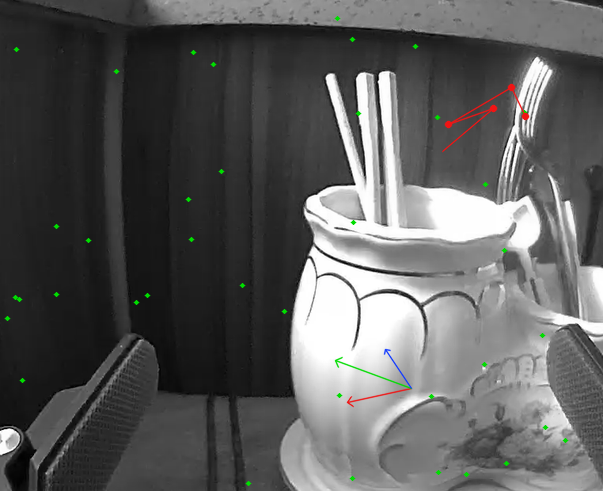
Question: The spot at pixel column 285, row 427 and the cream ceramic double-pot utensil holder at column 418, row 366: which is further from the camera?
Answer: spot at pixel column 285, row 427

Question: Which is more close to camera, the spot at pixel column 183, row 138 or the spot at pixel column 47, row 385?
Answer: spot at pixel column 47, row 385

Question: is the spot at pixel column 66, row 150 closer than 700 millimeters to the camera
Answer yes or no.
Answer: Yes.

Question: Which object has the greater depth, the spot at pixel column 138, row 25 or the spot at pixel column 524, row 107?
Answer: spot at pixel column 138, row 25

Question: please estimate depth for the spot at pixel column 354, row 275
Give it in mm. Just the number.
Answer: 175

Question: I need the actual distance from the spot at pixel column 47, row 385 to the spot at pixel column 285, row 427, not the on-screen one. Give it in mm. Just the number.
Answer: 217

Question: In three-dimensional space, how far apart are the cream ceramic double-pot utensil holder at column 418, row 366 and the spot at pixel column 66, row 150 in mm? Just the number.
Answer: 337

